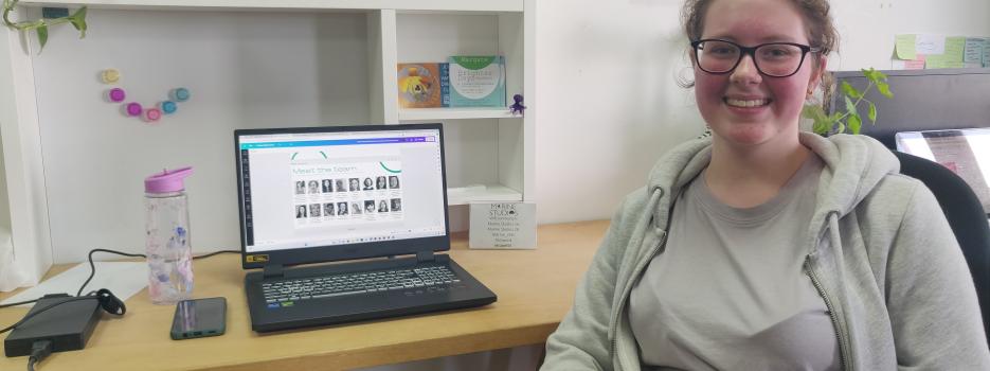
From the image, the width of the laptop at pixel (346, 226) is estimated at 44 cm.
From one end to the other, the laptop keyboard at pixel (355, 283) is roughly 30 cm.
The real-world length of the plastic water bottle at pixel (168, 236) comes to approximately 20 cm.
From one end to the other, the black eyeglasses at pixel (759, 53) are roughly 16 cm.
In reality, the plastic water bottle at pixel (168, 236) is 7 cm wide.
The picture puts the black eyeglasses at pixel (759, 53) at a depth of 139 cm.
